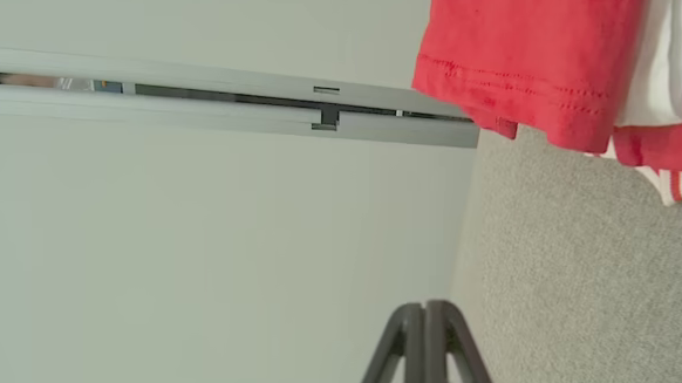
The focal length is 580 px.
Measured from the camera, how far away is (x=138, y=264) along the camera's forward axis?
94.9cm

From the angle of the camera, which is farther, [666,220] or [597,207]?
[597,207]

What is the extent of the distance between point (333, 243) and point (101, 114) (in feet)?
1.242

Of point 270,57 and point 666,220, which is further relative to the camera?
point 270,57

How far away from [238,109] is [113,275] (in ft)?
1.127

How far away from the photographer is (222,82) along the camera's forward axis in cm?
85.7

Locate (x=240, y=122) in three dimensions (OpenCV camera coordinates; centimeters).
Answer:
(-14.2, -9.6, 87.5)

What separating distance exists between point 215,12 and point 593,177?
667 millimetres

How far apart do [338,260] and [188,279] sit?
244mm

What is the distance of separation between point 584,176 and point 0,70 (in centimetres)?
83.6

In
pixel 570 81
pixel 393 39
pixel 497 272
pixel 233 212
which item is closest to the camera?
pixel 570 81

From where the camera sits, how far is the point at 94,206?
36.20 inches

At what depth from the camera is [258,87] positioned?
2.810ft

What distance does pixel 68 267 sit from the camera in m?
0.950

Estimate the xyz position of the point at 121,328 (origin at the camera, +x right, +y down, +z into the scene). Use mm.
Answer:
(-365, 230, 983)

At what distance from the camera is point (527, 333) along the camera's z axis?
1.083 ft

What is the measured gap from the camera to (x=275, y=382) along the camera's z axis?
3.333 ft

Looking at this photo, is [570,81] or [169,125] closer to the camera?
[570,81]

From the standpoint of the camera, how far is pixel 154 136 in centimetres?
88.5

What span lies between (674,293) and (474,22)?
0.146 m

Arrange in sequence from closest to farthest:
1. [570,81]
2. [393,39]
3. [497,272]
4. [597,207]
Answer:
[570,81]
[597,207]
[497,272]
[393,39]

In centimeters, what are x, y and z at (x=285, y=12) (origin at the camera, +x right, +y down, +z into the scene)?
(-7.2, -23.5, 82.2)

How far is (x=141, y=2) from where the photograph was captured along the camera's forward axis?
826 millimetres
